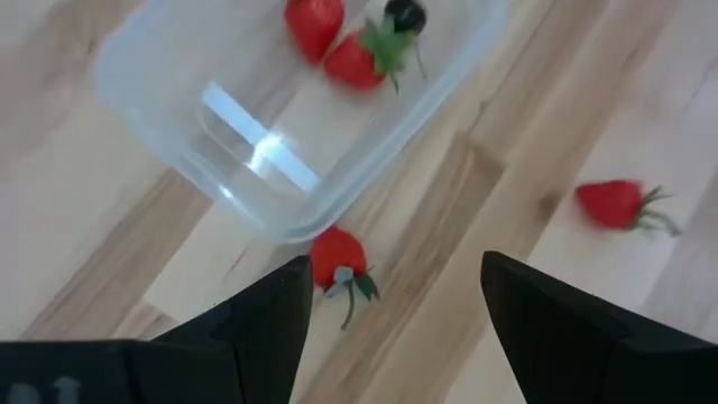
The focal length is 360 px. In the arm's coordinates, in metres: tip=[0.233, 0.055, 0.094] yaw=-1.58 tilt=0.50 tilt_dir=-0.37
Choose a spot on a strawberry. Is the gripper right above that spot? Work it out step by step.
Strawberry: pixel (338, 257)
Where the gripper would land: (353, 261)
Offset right in the picture ~ -0.008 m
Offset up in the picture ~ 0.002 m
Picture right, in the arm's axes = (cos(yaw), sin(yaw)) = (cos(-1.58), sin(-1.58)) = (-0.009, -1.000)
Picture up, in the arm's axes = (-sin(yaw), cos(yaw)) = (1.000, -0.009)
Move = offset right * picture right + offset up * picture up = -0.008 * (-0.009, -1.000) + 0.002 * (1.000, -0.009) = (0.002, 0.008) m
Target = tip + move = (0.233, 0.055) + (0.002, 0.008) = (0.235, 0.063) m
Length of the move = sqrt(0.002**2 + 0.008**2) = 0.008 m
Lined up (within 0.02 m)? 0.008 < 0.02, so yes
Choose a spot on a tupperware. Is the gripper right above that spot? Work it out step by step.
Tupperware: pixel (169, 102)
Where the gripper would land: (353, 261)
Offset right in the picture ~ -0.101 m
Offset up in the picture ~ 0.088 m
Picture right, in the arm's axes = (cos(yaw), sin(yaw)) = (cos(-1.58), sin(-1.58)) = (-0.009, -1.000)
Picture up, in the arm's axes = (-sin(yaw), cos(yaw)) = (1.000, -0.009)
Move = offset right * picture right + offset up * picture up = -0.101 * (-0.009, -1.000) + 0.088 * (1.000, -0.009) = (0.089, 0.100) m
Target = tip + move = (0.233, 0.055) + (0.089, 0.100) = (0.322, 0.155) m
Length of the move = sqrt(0.089**2 + 0.100**2) = 0.134 m
Lined up (within 0.02 m)? 0.134 >= 0.02, so no
